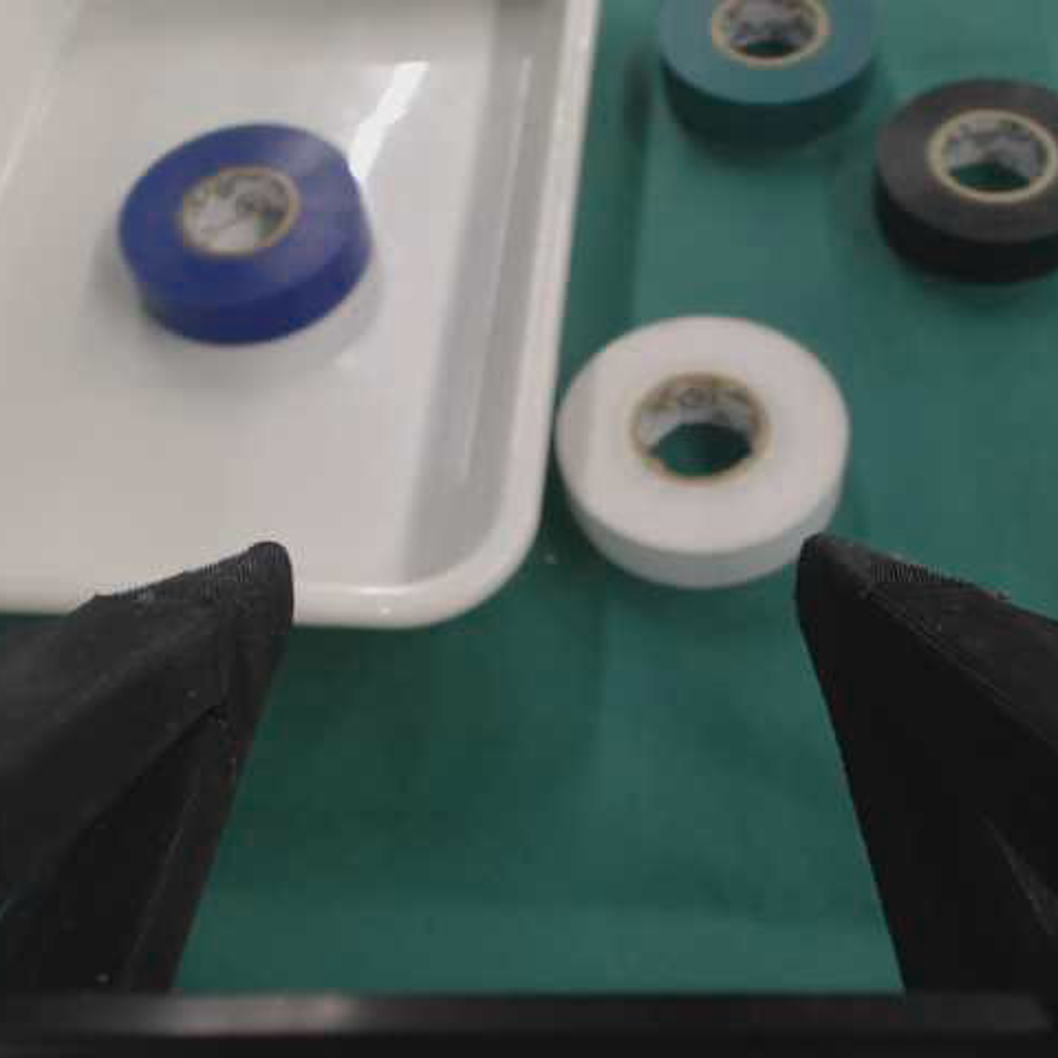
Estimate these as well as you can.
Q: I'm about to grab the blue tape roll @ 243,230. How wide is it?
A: 7.1 cm
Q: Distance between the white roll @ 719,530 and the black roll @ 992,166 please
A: 16.2 cm
